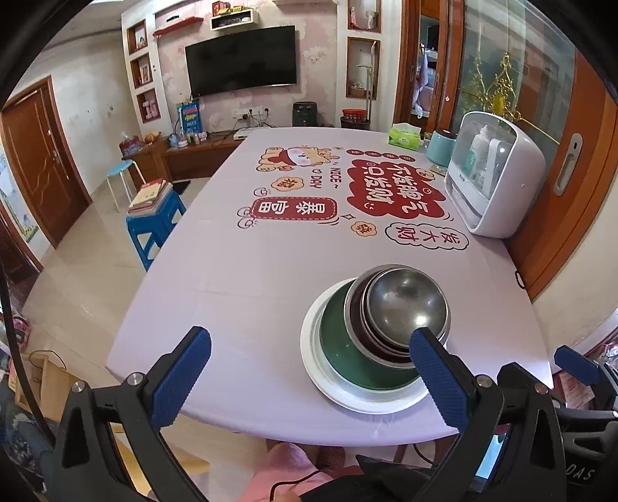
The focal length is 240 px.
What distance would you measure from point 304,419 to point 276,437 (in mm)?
47

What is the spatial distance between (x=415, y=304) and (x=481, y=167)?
18.92 inches

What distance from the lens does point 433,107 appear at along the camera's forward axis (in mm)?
939

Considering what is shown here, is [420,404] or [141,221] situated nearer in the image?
[420,404]

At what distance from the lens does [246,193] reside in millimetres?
621

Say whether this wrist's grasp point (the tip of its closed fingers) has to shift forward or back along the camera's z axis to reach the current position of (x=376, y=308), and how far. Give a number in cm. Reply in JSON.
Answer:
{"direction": "forward", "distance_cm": 14.3}

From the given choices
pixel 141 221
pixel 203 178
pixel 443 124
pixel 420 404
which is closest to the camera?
pixel 420 404

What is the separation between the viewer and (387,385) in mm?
268

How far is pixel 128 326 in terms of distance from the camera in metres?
0.351

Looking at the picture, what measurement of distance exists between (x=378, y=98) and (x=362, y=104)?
0.162 metres

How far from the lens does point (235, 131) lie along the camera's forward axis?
6.944 feet

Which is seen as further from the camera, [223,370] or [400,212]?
[400,212]

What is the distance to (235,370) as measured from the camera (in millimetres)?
315

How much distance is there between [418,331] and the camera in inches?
4.06

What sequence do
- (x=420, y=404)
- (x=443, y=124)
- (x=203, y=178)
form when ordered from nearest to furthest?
1. (x=420, y=404)
2. (x=443, y=124)
3. (x=203, y=178)

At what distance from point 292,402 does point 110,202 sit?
3.202 metres

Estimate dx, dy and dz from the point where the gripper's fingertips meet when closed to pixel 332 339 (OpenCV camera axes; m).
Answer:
(0.033, 0.070, 0.180)

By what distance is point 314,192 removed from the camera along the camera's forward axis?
614 mm

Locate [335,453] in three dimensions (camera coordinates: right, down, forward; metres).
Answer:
(0.108, 0.747, 0.705)

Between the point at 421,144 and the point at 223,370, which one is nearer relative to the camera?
the point at 223,370

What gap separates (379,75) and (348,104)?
0.417 meters

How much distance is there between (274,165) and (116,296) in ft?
4.901

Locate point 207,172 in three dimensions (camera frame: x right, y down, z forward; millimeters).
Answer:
(-1025, -915, 2147)

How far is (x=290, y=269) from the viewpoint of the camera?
442 millimetres

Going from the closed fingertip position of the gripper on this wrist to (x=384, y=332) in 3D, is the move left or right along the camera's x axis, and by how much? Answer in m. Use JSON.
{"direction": "right", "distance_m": 0.088}

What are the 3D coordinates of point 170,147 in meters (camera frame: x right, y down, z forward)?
(-1.469, -1.228, 2.026)

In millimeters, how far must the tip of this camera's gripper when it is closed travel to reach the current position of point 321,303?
241
